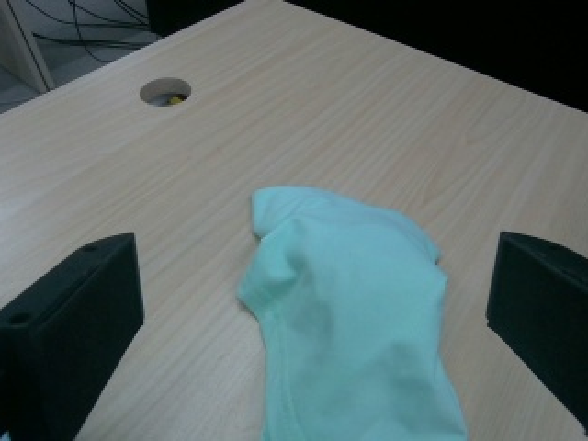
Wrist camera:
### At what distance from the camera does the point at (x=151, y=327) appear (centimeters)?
About 23.4 centimeters from the camera.

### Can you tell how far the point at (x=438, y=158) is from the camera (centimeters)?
Close to 34.7 centimeters.

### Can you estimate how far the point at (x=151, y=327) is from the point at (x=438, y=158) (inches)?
The distance is about 10.4 inches.

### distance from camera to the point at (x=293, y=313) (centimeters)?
Around 22.1 centimeters.

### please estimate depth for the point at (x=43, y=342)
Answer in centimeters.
5.9 centimeters or so.

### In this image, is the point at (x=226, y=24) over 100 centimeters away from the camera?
no

